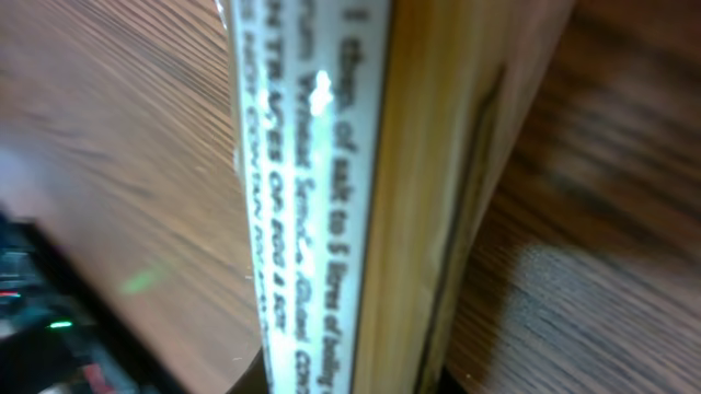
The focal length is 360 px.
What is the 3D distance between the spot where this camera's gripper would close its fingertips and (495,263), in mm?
47

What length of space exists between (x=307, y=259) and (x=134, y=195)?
207mm

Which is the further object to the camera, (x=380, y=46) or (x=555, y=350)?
(x=555, y=350)

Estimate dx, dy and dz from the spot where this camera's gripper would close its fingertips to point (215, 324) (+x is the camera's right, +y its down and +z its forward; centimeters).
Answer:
(-8.5, 4.9, 13.4)

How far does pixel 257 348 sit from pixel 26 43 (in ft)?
0.904

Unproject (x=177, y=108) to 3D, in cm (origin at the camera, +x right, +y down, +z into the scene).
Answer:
(-7.8, -4.0, 16.2)

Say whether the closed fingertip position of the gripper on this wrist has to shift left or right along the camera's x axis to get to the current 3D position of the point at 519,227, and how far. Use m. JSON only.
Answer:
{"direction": "right", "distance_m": 0.047}

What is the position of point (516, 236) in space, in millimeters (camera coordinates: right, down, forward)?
(46, 11, 97)

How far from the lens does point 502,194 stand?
0.312 ft

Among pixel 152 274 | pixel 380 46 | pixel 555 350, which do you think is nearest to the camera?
pixel 380 46

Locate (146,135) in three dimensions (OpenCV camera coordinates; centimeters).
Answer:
(-10.7, -3.2, 18.7)

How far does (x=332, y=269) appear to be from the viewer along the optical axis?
61 millimetres

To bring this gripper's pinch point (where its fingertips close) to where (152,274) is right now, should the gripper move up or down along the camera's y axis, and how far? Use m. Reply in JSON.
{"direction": "down", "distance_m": 0.022}

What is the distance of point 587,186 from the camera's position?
83 millimetres

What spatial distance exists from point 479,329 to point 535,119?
70 mm

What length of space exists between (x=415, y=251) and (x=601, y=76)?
5.6cm

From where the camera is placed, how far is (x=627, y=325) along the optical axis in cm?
9.0

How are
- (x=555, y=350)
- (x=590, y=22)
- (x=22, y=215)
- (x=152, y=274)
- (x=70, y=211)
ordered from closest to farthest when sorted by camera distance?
(x=590, y=22)
(x=555, y=350)
(x=152, y=274)
(x=70, y=211)
(x=22, y=215)

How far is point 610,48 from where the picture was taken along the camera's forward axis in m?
0.072

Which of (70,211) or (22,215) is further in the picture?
(22,215)

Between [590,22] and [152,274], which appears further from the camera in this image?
[152,274]

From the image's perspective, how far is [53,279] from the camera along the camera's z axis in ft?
1.146

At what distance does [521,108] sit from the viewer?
0.264 ft

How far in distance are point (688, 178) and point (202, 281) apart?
22.1 cm

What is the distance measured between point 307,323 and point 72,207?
0.330 metres

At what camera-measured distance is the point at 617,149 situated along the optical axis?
0.254 ft

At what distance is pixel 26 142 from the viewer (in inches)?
12.06
